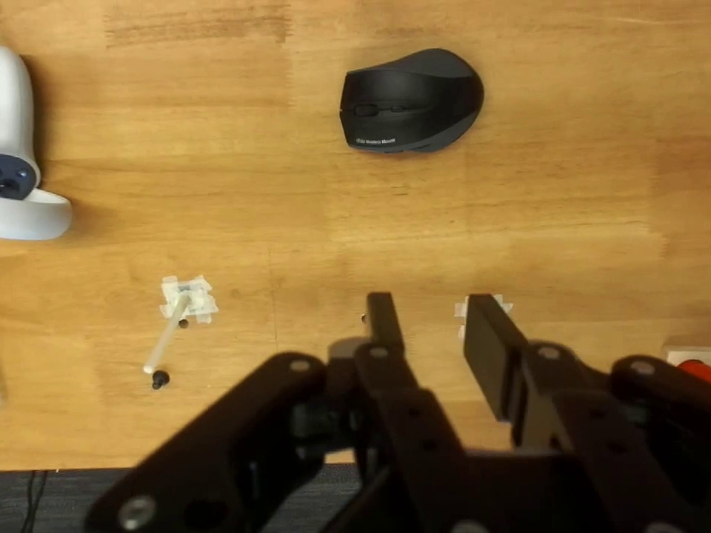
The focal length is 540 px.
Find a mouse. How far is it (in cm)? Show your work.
Location: (411, 101)
Edges: (341, 126), (482, 85)
Size in the image = √((482 − 341)² + (126 − 85)²) = 147 px
Real size ≈ 10.4 cm
Distance from the camera = focal length × real size ÷ size in the image = 540 × 10.4 ÷ 147 = 38.2 cm
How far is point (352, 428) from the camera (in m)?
0.121
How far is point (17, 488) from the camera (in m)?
1.499
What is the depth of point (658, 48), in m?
0.394
